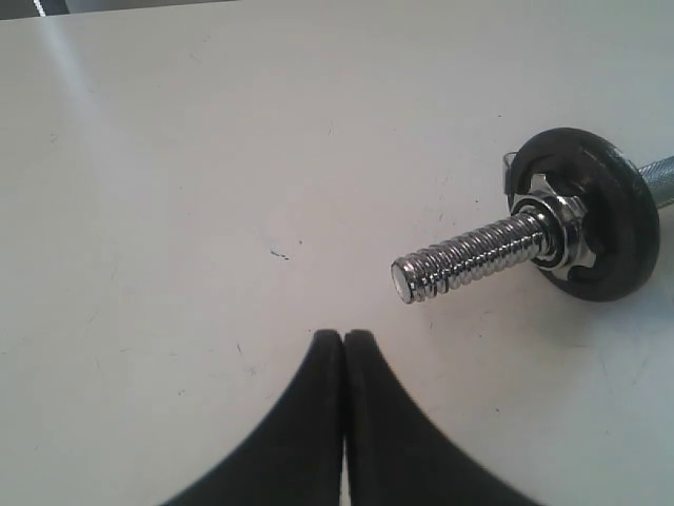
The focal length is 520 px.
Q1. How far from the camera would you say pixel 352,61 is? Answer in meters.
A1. About 0.515 meters from the camera.

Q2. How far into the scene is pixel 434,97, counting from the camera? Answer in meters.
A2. 0.455 meters.

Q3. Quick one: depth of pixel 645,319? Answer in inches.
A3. The depth is 10.6 inches.

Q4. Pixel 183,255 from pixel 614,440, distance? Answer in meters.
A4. About 0.250 meters.

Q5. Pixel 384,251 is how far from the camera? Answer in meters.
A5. Its depth is about 0.319 meters.

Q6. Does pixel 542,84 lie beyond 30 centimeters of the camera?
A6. Yep.

